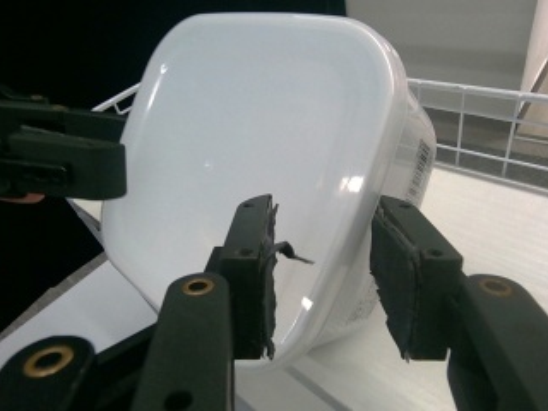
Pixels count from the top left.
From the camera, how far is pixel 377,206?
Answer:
105 mm
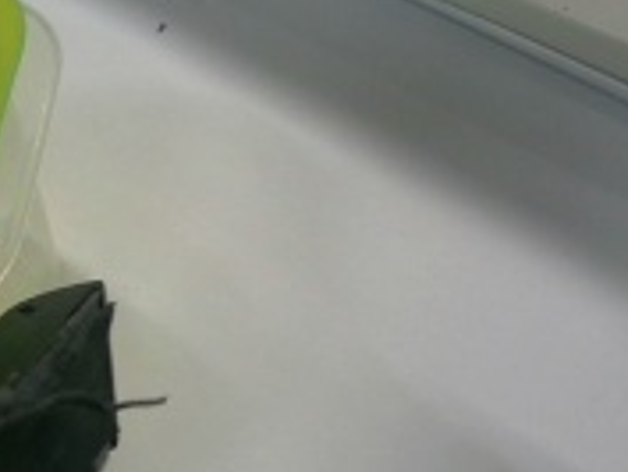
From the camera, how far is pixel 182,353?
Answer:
151 mm
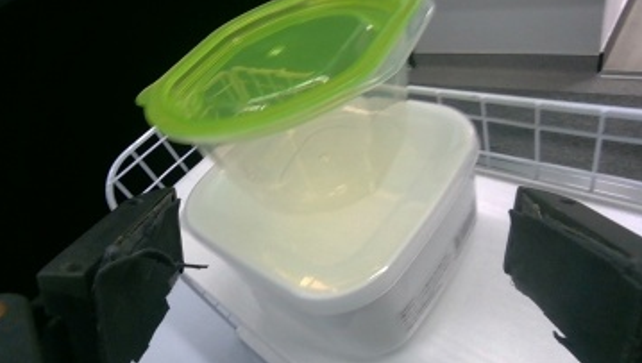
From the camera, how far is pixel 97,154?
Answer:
1053 mm
